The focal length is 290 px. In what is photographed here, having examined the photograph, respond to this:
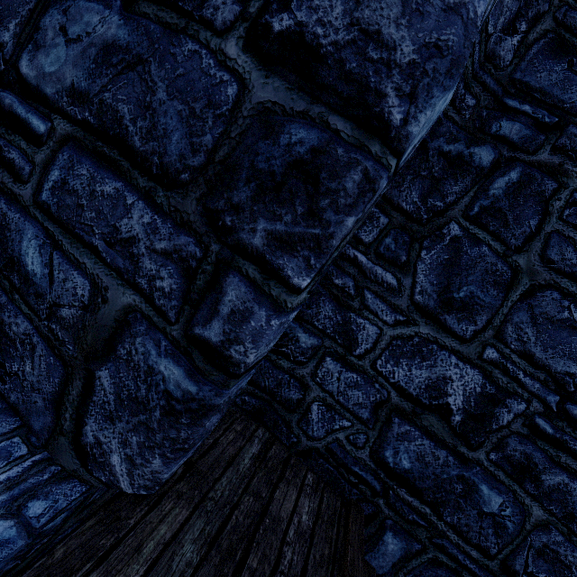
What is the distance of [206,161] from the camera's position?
1.23 m

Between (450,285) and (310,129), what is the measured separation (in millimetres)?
1944

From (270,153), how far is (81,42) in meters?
1.17

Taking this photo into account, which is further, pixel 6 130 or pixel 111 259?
pixel 6 130

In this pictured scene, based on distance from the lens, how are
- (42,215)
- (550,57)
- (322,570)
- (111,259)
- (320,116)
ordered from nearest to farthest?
(320,116) < (111,259) < (42,215) < (322,570) < (550,57)

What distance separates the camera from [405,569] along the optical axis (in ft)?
8.42

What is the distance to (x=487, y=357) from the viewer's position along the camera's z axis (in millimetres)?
2381

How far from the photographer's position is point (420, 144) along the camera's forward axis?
237cm

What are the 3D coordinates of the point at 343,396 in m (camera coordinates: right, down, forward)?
(0.52, 1.01, 2.69)

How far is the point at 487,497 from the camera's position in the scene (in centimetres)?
239

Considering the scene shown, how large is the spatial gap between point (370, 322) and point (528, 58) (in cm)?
244

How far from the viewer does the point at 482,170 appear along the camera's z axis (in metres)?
2.38

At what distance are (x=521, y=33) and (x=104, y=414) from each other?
3822mm

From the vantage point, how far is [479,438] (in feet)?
7.88

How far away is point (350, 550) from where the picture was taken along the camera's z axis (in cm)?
207

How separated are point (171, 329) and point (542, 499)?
311 centimetres

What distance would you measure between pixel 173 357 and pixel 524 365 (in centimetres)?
263

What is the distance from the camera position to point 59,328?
1.46m

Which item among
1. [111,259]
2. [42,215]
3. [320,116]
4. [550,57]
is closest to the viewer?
[320,116]

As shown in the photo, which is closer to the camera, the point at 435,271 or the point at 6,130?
the point at 6,130

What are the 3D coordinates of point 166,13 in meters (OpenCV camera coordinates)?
(-0.54, -1.22, 1.28)

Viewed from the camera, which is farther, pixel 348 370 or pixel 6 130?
pixel 348 370

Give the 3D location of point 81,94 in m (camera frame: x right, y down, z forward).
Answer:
(-1.01, -0.95, 1.41)
